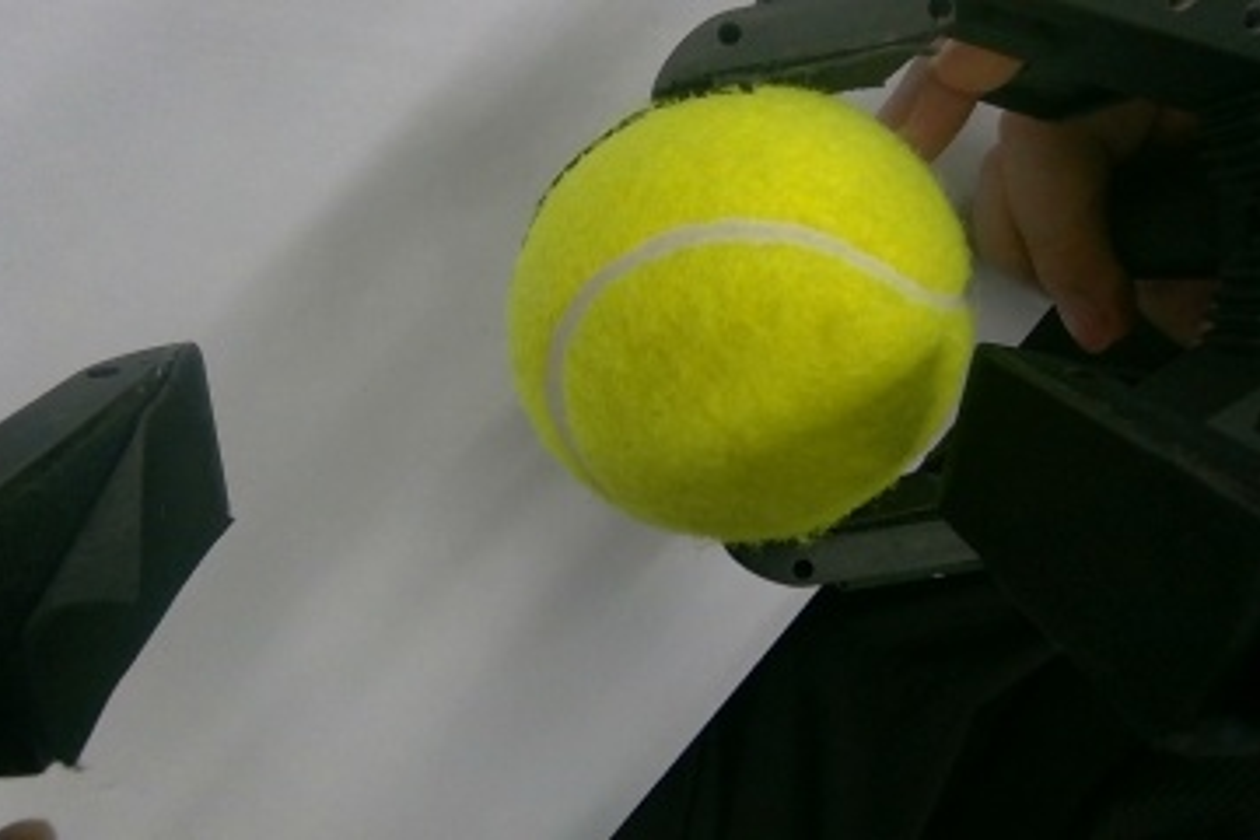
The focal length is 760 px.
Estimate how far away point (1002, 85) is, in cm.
13.3
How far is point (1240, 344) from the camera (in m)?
0.114
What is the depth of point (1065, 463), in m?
0.071
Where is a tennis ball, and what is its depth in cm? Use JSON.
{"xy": [743, 320], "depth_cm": 9.0}
